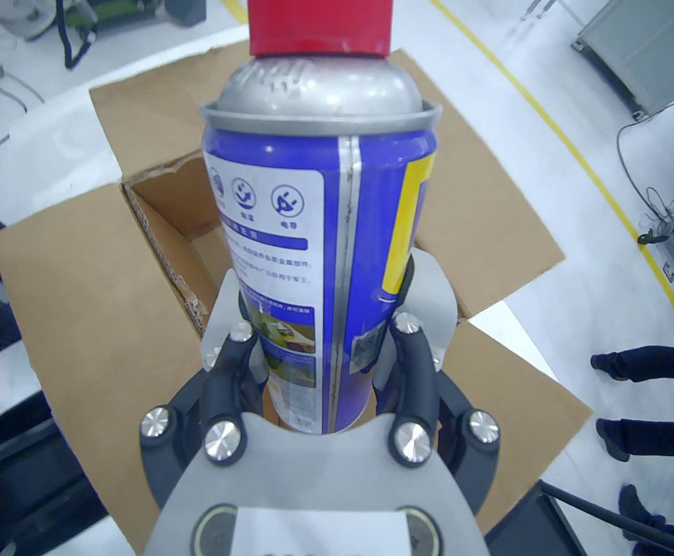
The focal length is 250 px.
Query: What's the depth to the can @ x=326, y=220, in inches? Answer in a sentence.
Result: From where the picture was taken, the can @ x=326, y=220 is about 2.4in away.
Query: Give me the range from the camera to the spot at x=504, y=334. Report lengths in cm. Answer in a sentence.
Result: The camera sees the spot at x=504, y=334 at a depth of 43.6cm.
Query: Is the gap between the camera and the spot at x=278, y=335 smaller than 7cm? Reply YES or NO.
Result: NO
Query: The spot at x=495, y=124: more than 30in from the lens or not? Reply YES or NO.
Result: YES
